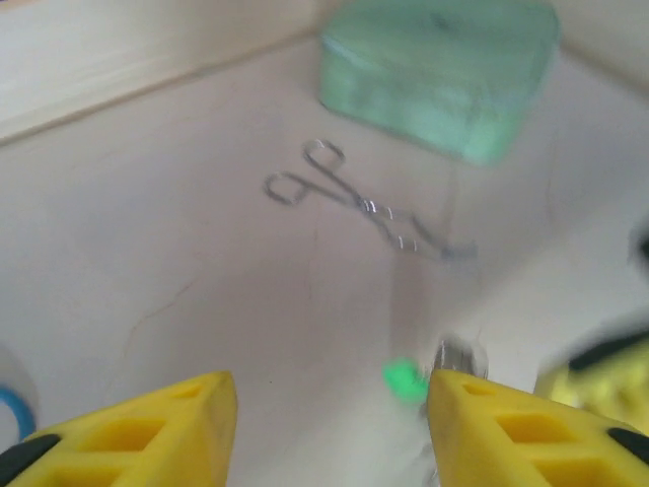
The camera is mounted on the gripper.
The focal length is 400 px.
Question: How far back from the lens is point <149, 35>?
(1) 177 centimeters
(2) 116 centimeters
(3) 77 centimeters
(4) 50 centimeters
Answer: 4

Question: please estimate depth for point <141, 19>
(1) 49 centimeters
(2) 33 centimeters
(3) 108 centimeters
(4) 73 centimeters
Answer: 1

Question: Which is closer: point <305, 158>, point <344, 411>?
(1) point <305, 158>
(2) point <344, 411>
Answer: 2

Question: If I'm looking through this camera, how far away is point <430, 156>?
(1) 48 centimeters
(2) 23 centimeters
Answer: 1

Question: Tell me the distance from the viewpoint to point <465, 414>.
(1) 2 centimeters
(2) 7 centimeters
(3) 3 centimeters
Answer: 2

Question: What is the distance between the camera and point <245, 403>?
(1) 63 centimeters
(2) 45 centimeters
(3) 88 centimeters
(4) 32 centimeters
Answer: 4

